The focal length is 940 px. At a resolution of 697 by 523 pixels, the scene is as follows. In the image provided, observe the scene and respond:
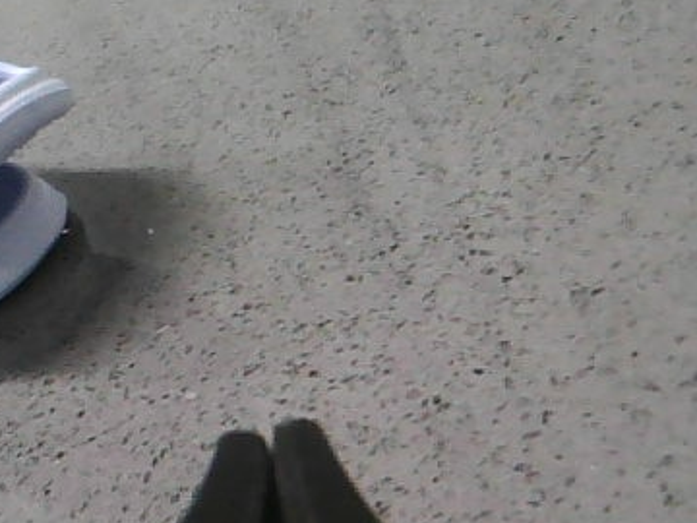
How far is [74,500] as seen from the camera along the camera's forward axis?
0.243 m

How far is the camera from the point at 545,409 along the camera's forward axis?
0.702 ft

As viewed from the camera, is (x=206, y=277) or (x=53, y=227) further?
(x=53, y=227)

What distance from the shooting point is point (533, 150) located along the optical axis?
28.1 cm

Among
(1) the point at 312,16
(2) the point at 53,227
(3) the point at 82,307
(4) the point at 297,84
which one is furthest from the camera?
(1) the point at 312,16

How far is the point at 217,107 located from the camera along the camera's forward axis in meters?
0.370

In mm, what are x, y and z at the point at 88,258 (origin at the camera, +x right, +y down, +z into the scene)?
(-91, -1, 324)

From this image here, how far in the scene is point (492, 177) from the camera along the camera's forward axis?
0.914ft

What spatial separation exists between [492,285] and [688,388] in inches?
2.22

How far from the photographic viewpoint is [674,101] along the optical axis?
275 millimetres

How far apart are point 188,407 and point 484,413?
0.081 meters

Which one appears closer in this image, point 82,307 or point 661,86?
point 661,86

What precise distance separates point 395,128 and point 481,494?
0.145 m

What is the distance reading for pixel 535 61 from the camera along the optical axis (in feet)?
1.033

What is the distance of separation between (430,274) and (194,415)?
0.074 m

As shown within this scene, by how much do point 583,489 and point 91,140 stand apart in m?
0.263

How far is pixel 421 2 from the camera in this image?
1.223 feet

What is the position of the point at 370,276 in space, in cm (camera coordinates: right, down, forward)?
(0.6, 0.4, 26.5)

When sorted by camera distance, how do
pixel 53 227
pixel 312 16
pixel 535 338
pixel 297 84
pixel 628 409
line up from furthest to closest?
pixel 312 16 → pixel 297 84 → pixel 53 227 → pixel 535 338 → pixel 628 409

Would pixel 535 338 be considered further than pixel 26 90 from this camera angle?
No

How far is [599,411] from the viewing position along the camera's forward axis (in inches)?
8.22

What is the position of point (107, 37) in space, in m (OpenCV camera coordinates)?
(-0.120, -0.111, 0.462)

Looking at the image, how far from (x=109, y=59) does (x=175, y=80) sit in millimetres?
60
